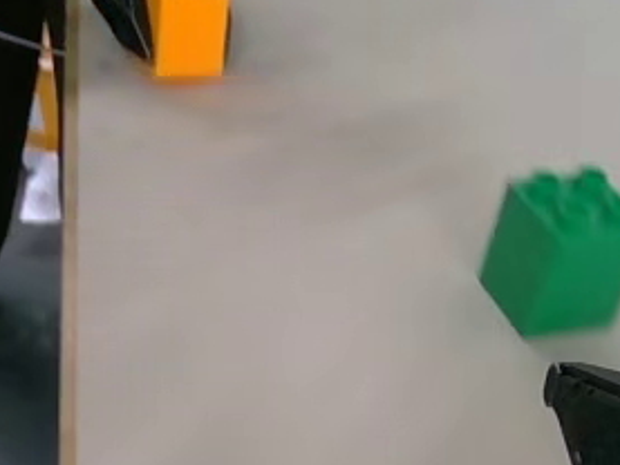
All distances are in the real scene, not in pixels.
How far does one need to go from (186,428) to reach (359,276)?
8.7 centimetres

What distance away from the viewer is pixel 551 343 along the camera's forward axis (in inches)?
10.66

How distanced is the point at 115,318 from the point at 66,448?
0.168 feet

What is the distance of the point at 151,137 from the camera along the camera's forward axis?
0.35 metres

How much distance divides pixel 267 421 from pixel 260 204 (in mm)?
104

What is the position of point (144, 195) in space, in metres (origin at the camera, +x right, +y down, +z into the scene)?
(-0.059, -0.013, 0.313)

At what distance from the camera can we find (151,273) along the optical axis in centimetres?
27.5

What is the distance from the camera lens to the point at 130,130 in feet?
1.15

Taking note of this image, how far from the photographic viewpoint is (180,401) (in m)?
0.23

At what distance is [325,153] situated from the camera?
35.1cm

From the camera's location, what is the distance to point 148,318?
257mm

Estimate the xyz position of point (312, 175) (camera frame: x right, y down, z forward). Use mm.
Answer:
(0, -21, 336)

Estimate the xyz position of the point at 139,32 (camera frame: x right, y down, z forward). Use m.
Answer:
(-0.071, -0.082, 0.372)

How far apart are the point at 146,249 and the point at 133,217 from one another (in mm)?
18

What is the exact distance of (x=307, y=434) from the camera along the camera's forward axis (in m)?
0.23

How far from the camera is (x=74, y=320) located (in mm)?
254
